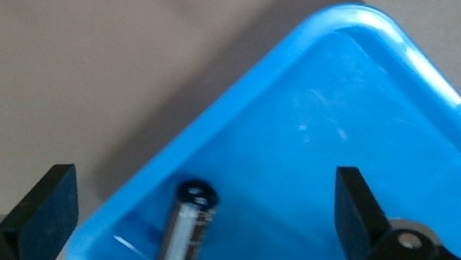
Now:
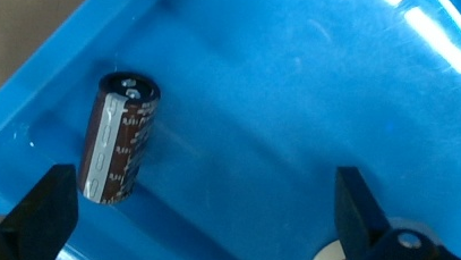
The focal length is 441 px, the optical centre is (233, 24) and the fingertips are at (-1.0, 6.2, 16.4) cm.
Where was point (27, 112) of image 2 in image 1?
[122, 223]
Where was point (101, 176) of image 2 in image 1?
out of view
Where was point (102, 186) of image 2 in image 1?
out of view
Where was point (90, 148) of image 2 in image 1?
[167, 240]
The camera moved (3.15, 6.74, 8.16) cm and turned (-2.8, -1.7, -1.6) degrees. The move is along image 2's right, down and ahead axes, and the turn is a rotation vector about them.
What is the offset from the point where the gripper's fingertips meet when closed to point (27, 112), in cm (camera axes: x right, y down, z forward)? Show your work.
Match in image 1: (122, 223)
Lens distortion: small
Corrected for the turn = (122, 223) rotated by (2.8, 1.7, 1.6) degrees = (133, 193)
Shift in x = 133 - 27 = 106 px
Pixels from centre = 133 - 233 = -100 px
Depth = (focal length * move right - pixels from centre * move ahead) / shift = (441 * 3.15 - (-100) * 8.16) / 106 = (1389.15 - (-816)) / 106 = 2205.15 / 106 = 20.8 cm
Right of the camera = (x - centre x) * depth / focal length = (27 - 233) * 20.8 / 441 = -9.7 cm
Down from the camera = (y - centre y) * depth / focal length = (112 - 24) * 20.8 / 441 = 4.2 cm
Offset = (right, down, depth) - fingertips = (-9.7, 4.2, 20.8) - (-1.0, 6.2, 16.4) = (-8.7, -2.0, 4.4) cm
Between the fingers? no
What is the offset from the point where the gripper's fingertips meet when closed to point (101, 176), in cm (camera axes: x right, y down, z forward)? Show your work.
Match in image 1: out of view, so can't triangulate
Depth: about 21.2 cm
Right of the camera = (x - centre x) * depth / focal length = (101 - 233) * 21.2 / 441 = -6.3 cm
Down from the camera = (y - centre y) * depth / focal length = (176 - 24) * 21.2 / 441 = 7.3 cm
Offset = (right, down, depth) - fingertips = (-6.3, 7.3, 21.2) - (-1.0, 6.2, 16.4) = (-5.3, 1.1, 4.8) cm
Between the fingers? no
